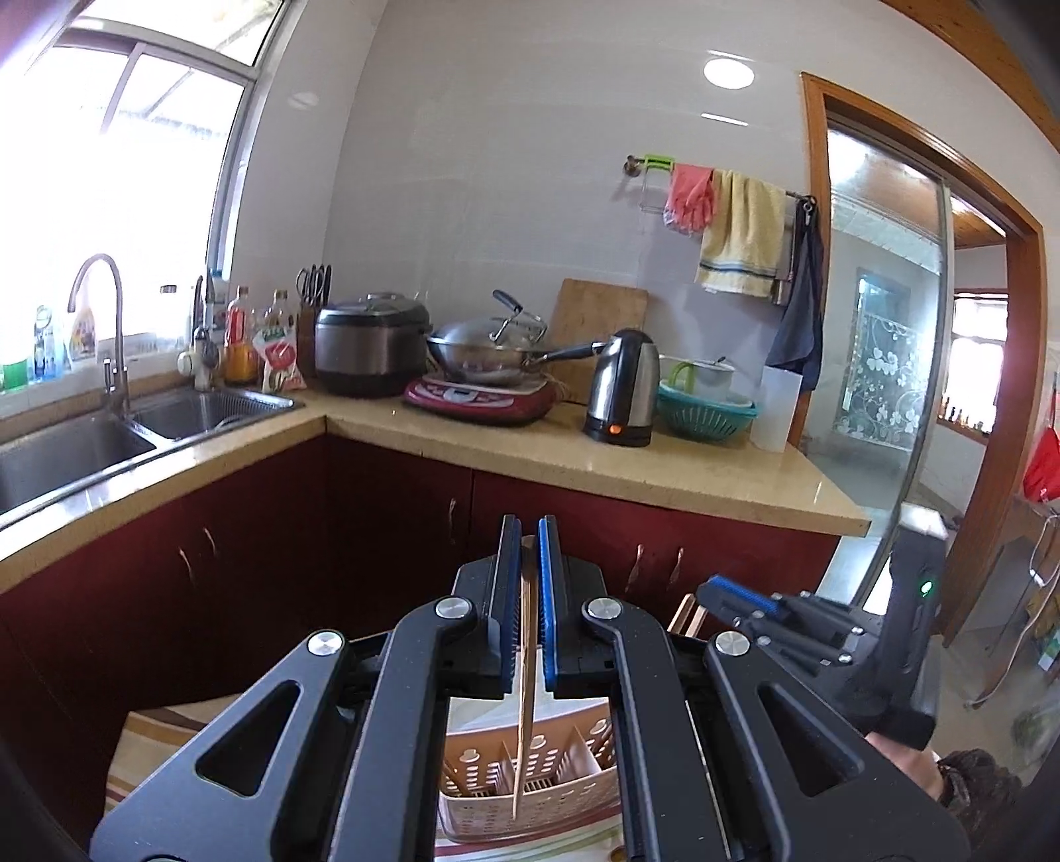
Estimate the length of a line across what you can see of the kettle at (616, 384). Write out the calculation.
True size: about 13.5 cm
Opposite edges: (592, 380), (656, 392)
Apparent size = sqrt((656 - 592)^2 + (392 - 380)^2) = 65 px
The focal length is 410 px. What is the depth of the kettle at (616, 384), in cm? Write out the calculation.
Depth = focal length * true size / apparent size = 410 * 13.5 / 65 = 85.2 cm
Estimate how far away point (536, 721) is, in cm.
25.5
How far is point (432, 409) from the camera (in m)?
0.860
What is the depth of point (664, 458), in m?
0.770
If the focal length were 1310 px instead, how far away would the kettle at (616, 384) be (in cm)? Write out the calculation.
Depth = focal length * true size / apparent size = 1310 * 13.5 / 65 = 272.1 cm
